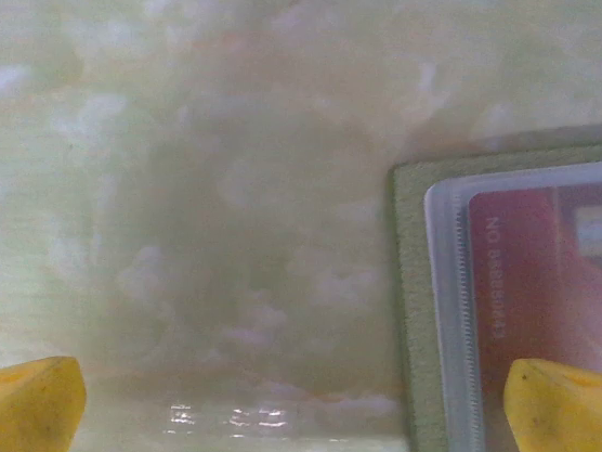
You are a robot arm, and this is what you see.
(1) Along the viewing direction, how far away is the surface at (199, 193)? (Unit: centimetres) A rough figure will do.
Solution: About 10 cm from the camera.
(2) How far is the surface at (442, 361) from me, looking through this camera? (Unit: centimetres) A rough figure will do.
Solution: The camera is 11 cm from the surface at (442, 361).
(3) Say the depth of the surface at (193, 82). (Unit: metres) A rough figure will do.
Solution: The depth is 0.10 m.
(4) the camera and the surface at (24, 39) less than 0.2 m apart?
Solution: Yes
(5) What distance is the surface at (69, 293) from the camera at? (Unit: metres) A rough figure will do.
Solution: The depth is 0.10 m.
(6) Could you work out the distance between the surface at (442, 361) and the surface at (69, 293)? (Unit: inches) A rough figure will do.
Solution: ~4 in
